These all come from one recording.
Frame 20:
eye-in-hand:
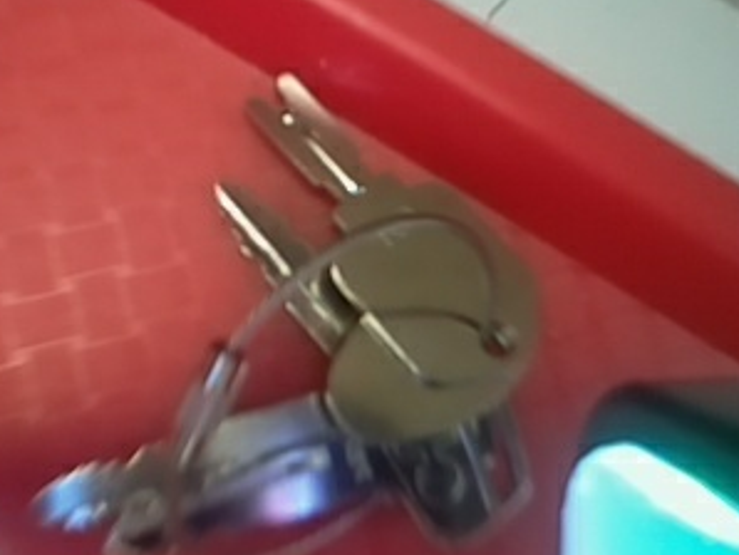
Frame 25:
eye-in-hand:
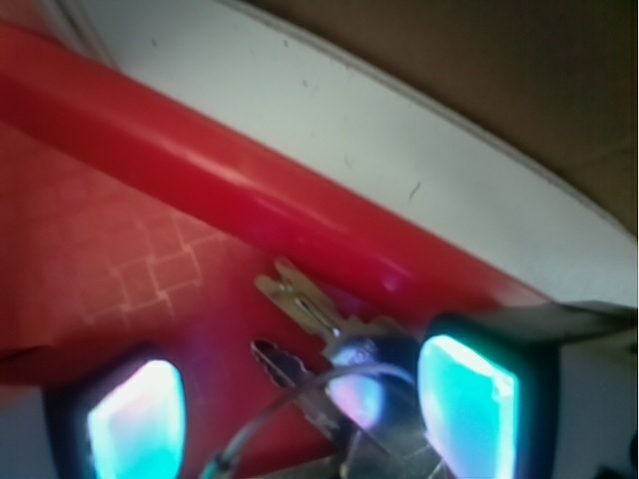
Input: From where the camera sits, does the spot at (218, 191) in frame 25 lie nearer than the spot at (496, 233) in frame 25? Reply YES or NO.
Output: YES
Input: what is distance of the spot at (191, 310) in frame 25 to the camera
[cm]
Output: 7.3
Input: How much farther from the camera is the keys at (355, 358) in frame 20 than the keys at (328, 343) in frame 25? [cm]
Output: 3.7
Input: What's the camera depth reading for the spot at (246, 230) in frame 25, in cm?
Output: 7.3
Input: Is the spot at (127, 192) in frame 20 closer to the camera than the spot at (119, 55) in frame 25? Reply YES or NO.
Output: NO
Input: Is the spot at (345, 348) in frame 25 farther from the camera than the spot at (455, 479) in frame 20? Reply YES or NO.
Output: NO
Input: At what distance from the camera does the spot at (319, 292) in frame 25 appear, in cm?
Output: 7.4
